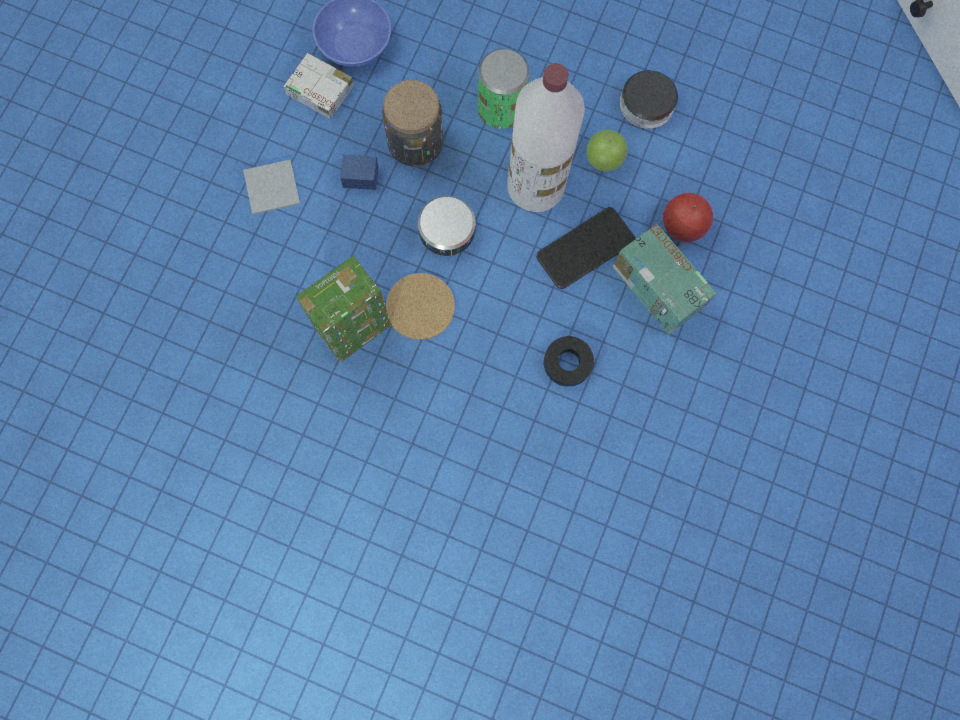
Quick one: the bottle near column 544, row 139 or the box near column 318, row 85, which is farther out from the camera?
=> I'd go with the box.
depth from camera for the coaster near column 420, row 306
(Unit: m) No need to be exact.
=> It's 1.3 metres away.
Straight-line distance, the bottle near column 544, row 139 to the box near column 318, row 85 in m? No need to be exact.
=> Best guess: 0.4 metres.
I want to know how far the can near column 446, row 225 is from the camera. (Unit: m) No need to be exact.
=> 1.3 metres, roughly.
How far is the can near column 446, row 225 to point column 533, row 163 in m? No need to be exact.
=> approx 0.2 metres
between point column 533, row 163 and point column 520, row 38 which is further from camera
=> Point column 520, row 38 is further away.
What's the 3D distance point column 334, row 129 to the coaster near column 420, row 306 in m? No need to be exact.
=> Roughly 0.3 metres.
